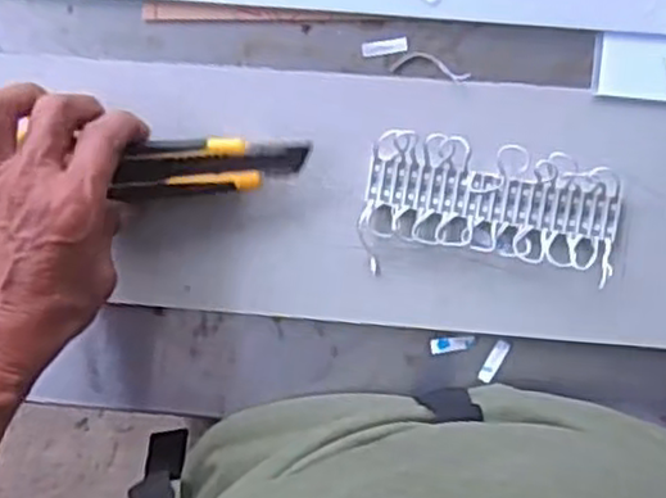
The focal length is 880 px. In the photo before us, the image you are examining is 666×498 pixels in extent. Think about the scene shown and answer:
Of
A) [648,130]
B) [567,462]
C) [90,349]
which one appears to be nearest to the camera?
[567,462]

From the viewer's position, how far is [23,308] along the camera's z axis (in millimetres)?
419

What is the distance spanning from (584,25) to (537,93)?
4.6 cm

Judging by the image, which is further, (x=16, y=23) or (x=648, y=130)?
(x=16, y=23)

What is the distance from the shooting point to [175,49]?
1.663 ft

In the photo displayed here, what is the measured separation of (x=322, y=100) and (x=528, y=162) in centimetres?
11.7

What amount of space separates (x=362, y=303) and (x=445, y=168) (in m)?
0.089

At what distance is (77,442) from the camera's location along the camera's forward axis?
4.332 feet

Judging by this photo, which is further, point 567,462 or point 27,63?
point 27,63

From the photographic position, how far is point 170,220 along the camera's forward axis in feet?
1.624

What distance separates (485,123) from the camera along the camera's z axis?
0.476m

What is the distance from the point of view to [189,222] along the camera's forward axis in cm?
49.5

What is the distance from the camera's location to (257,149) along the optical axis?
0.483 metres

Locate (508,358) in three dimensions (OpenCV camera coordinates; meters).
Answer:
(0.099, 0.062, 0.494)

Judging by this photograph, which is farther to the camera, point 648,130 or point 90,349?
point 90,349

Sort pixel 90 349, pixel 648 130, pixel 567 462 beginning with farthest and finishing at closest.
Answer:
1. pixel 90 349
2. pixel 648 130
3. pixel 567 462

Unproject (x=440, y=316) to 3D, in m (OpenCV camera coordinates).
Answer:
(0.061, 0.038, 0.494)

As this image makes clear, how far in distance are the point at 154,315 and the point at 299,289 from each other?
0.087 meters

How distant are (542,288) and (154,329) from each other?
22.3 centimetres

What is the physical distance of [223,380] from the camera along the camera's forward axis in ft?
1.678

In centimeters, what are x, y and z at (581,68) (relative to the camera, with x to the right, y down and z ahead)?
(13.6, -9.8, 47.6)

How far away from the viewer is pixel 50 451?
1.320 m

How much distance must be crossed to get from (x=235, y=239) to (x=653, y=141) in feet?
0.772
